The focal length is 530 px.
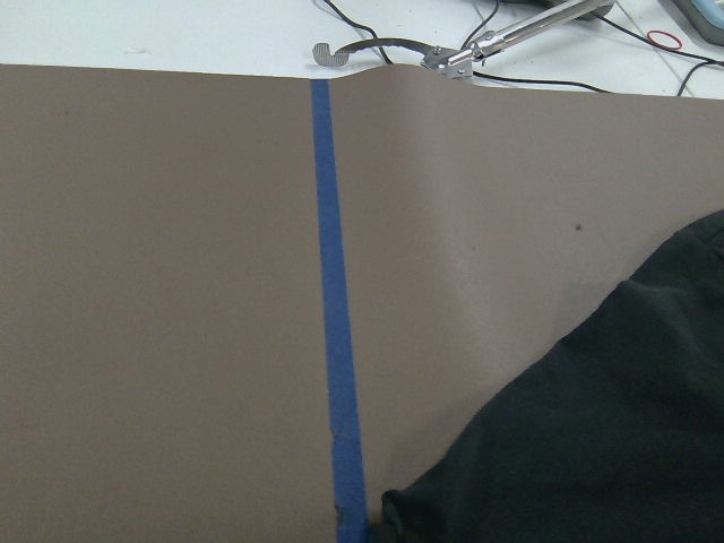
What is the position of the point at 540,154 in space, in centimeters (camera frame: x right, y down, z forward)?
(9.7, -6.6, 28.7)

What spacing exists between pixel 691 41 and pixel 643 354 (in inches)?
23.75

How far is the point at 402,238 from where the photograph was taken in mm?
238

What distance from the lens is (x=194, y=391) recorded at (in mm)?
184

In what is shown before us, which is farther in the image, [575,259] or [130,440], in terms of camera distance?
[575,259]

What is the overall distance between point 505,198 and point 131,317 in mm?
179

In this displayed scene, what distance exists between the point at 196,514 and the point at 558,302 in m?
0.16

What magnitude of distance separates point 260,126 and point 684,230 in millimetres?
218

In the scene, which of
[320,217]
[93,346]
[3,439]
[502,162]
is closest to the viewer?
[3,439]

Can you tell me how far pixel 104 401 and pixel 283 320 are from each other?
0.07 metres

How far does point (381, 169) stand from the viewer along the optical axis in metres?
0.27

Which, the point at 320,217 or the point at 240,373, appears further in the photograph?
the point at 320,217

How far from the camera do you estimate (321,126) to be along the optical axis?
28.1cm

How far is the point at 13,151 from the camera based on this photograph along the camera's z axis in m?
0.25

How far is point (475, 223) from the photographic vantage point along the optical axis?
0.25m

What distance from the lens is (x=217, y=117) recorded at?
0.908 feet

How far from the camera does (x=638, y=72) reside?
0.57m

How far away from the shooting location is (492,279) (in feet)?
0.75

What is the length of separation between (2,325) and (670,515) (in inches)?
9.49

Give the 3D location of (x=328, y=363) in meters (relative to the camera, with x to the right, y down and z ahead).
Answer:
(-0.013, 0.033, 0.196)

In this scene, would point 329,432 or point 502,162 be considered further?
point 502,162

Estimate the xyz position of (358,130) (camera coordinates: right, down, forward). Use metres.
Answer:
(-0.002, -0.077, 0.282)

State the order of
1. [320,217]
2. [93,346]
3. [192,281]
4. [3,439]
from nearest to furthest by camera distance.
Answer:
[3,439], [93,346], [192,281], [320,217]
